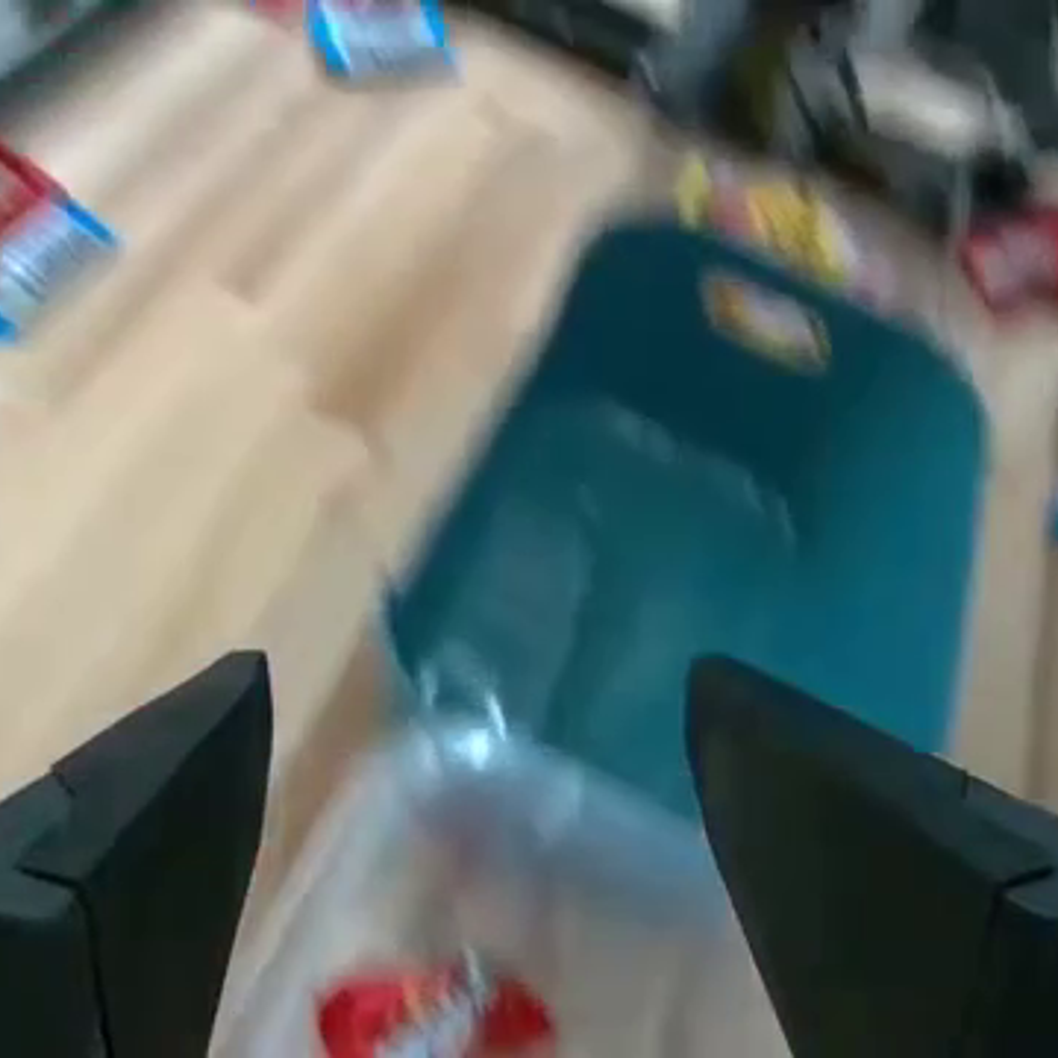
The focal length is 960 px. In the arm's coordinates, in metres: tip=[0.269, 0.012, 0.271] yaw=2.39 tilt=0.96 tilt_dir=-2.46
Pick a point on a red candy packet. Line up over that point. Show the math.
Red candy packet: pixel (418, 1012)
Spot straight below the gripper: (286, 1026)
Offset right in the picture ≈ 0.043 m
Offset up in the picture ≈ 0.002 m
Picture right, in the arm's axes = (cos(yaw), sin(yaw)) = (cos(2.39), sin(2.39)) = (-0.731, 0.683)
Picture up, in the arm's axes = (-sin(yaw), cos(yaw)) = (-0.683, -0.731)
Move = offset right · picture right + offset up · picture up = 0.043 · (-0.731, 0.683) + 0.002 · (-0.683, -0.731) = (-0.033, 0.028) m
Goal = tip + move = (0.269, 0.012) + (-0.033, 0.028) = (0.236, 0.040) m
Distance to move = √((-0.033)² + 0.028²) = 0.043 m
Lined up before the move (within 0.02 m)? 0.043 ≥ 0.02, so no
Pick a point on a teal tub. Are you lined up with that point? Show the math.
Teal tub: pixel (712, 504)
Spot straight below the gripper: (286, 1026)
Offset right in the picture ≈ 0.203 m
Offset up in the picture ≈ 0.246 m
Picture right, in the arm's axes = (cos(yaw), sin(yaw)) = (cos(2.39), sin(2.39)) = (-0.731, 0.683)
Picture up, in the arm's axes = (-sin(yaw), cos(yaw)) = (-0.683, -0.731)
Move = offset right · picture right + offset up · picture up = 0.203 · (-0.731, 0.683) + 0.246 · (-0.683, -0.731) = (-0.316, -0.041) m
Goal = tip + move = (0.269, 0.012) + (-0.316, -0.041) = (-0.047, -0.029) m
Distance to move = √((-0.316)² + (-0.041)²) = 0.319 m
Lined up (within 0.02 m)? 0.319 ≥ 0.02, so no
